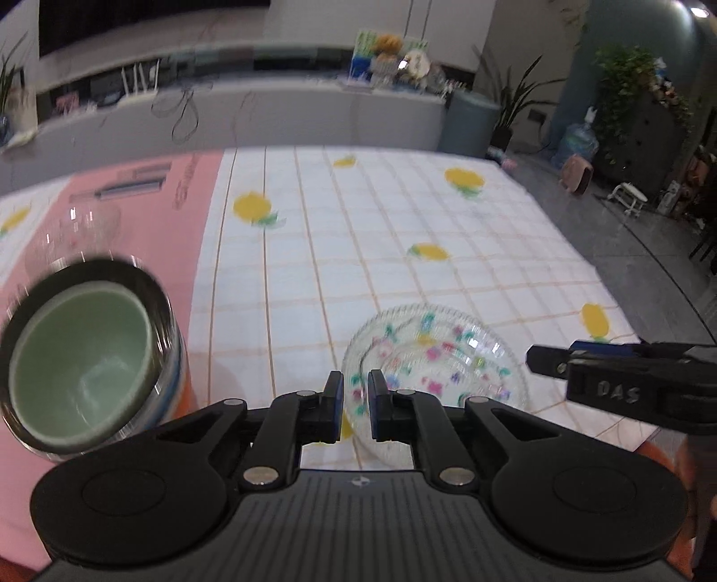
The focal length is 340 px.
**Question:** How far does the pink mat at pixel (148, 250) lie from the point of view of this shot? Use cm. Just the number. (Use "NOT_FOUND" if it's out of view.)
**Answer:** 31.0

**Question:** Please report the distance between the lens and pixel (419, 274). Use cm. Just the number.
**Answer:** 34.4

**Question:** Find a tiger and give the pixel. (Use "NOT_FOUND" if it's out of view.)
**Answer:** NOT_FOUND

